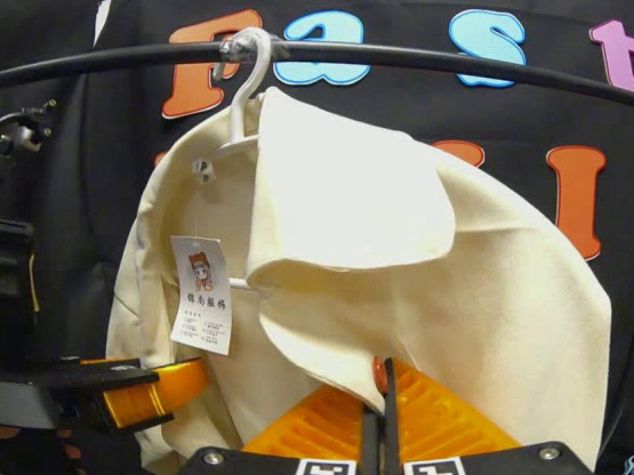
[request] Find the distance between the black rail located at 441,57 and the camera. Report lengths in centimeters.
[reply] Around 23.7 centimeters.
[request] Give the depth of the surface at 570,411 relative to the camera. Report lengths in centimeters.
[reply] Around 10.6 centimeters.
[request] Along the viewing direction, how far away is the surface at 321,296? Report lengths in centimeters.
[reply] Around 14.5 centimeters.
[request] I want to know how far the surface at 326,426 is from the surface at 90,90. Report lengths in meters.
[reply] Around 1.101 meters.
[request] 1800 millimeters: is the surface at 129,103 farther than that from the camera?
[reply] No.
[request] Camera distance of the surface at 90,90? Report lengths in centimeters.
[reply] Around 81.0 centimeters.
